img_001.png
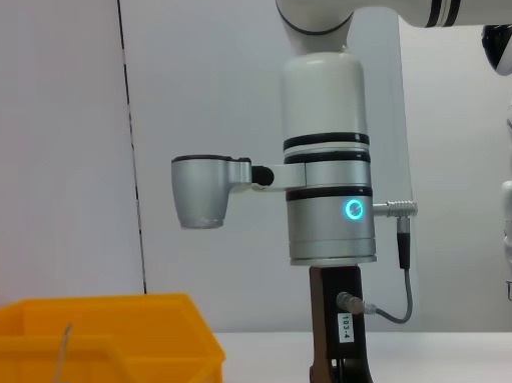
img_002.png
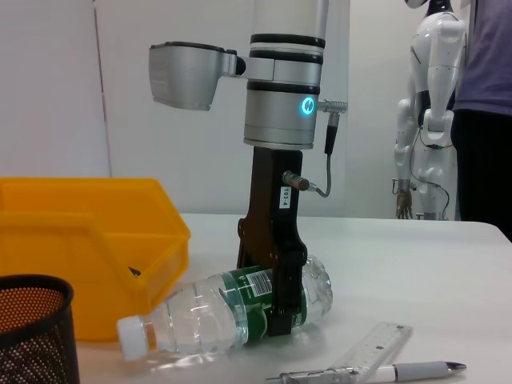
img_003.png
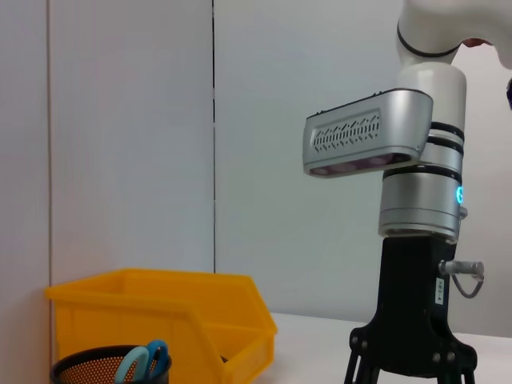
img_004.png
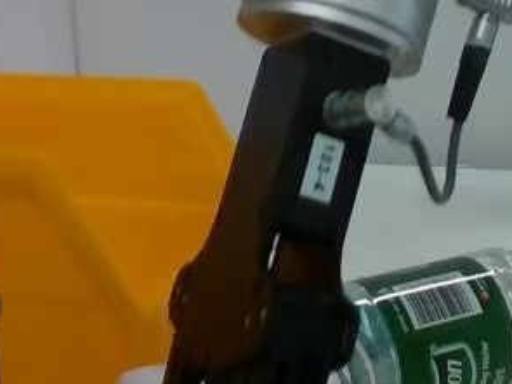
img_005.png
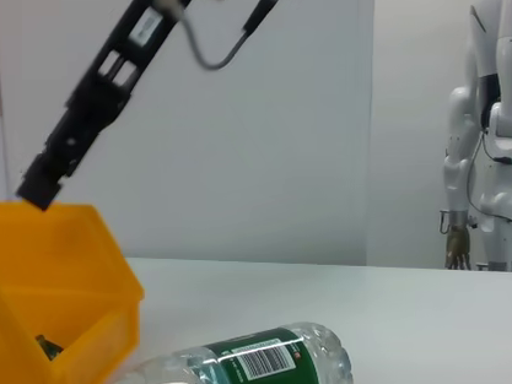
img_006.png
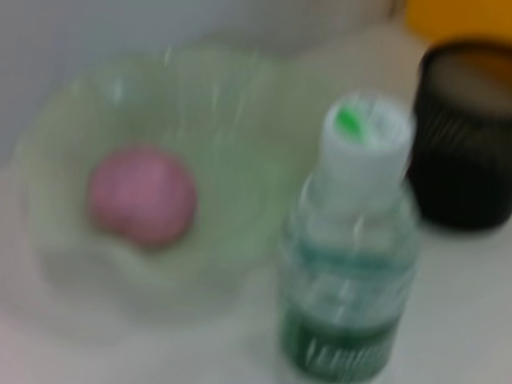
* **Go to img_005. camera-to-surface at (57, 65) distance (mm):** 790
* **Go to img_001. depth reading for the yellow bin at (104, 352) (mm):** 453
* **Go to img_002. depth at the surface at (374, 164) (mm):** 2469
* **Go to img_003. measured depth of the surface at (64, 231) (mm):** 566
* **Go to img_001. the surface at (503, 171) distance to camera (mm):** 2389
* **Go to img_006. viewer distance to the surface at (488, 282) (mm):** 398
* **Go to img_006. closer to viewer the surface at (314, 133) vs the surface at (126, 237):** surface at (126, 237)
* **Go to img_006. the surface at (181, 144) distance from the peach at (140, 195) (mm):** 107
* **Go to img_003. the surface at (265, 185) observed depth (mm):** 881
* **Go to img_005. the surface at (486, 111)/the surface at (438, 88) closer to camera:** surface at (486, 111)
